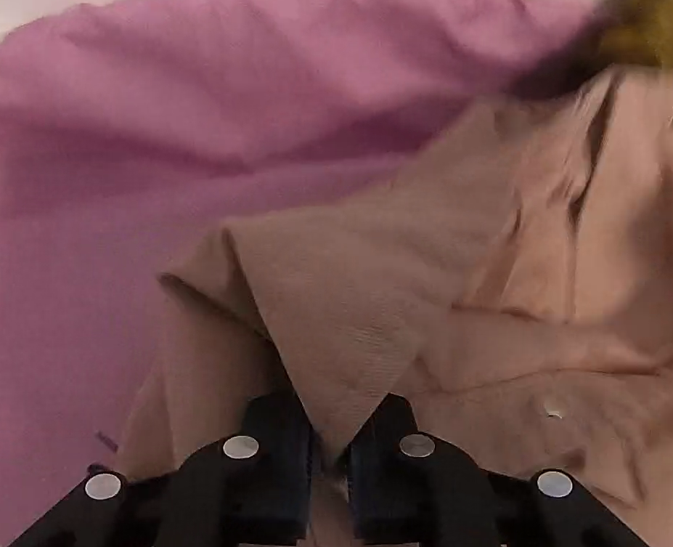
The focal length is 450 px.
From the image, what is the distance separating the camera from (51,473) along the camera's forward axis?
0.15 m

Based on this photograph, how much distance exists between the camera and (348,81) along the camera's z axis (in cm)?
24.6

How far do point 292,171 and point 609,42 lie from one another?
0.755 ft

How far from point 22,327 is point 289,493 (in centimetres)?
17.2

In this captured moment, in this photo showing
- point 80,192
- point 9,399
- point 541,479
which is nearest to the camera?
point 541,479

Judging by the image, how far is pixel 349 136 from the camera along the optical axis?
0.860 ft

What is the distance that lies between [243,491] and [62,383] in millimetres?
138

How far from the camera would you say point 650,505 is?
0.463ft

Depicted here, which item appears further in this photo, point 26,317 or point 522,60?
point 522,60

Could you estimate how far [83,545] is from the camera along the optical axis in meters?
0.05

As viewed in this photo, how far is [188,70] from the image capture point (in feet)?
0.67

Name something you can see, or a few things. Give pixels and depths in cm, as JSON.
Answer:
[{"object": "pink sheet", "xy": [33, 214], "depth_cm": 19.9}]

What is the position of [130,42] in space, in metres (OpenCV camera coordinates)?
(-0.103, -0.116, 0.186)

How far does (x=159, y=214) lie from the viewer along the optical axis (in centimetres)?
21.1

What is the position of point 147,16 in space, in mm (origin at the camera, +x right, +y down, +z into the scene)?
(-96, -130, 185)

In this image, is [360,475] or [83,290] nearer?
[360,475]

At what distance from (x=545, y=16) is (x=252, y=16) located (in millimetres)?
192

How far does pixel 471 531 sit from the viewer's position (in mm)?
60
